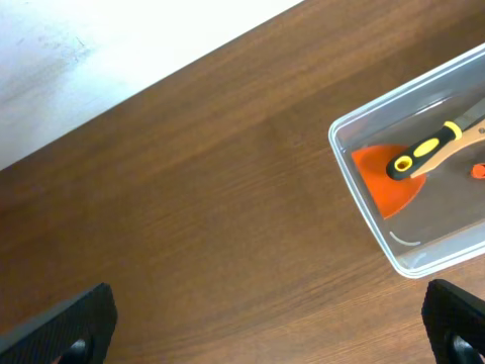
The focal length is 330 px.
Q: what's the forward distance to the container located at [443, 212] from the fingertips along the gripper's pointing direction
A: 286mm
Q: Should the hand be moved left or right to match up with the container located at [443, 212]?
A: right
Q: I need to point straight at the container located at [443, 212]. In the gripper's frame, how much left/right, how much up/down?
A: 218mm right, 145mm down
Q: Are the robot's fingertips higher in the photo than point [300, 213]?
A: no
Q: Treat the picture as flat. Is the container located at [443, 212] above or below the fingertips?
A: above
